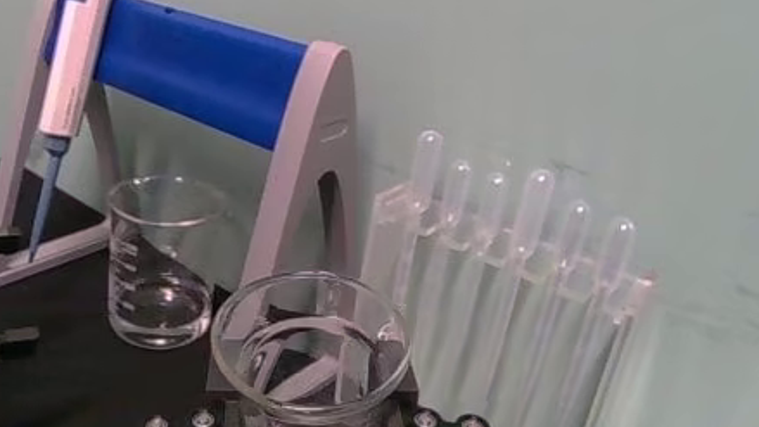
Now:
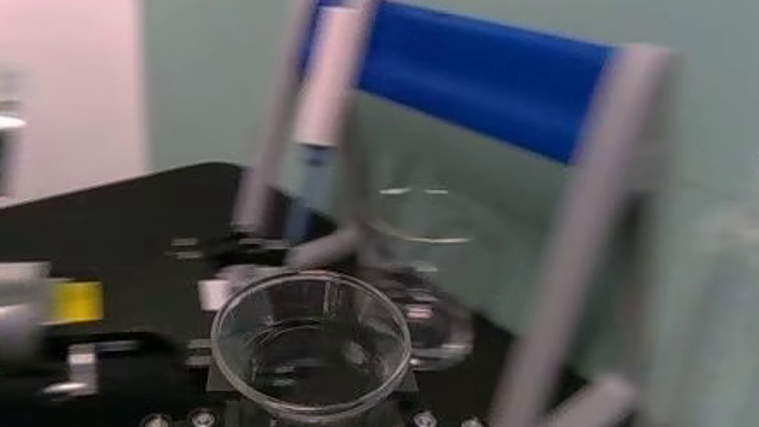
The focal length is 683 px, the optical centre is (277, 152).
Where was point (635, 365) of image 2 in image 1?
hidden
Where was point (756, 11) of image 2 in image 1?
[425, 16]
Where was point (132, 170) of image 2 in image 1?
out of view
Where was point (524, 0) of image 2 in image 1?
[256, 1]
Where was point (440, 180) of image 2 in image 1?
[194, 170]
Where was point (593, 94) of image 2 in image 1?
[289, 84]
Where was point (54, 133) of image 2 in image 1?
out of view
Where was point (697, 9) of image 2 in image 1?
[385, 13]
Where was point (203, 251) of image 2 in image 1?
out of view
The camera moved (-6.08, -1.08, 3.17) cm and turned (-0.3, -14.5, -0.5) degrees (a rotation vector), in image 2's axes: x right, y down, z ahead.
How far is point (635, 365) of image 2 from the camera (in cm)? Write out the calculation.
In image 1: hidden, so can't triangulate
Estimated depth: about 46.7 cm
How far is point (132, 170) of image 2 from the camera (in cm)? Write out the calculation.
In image 1: out of view, so can't triangulate
Estimated depth: about 115.9 cm
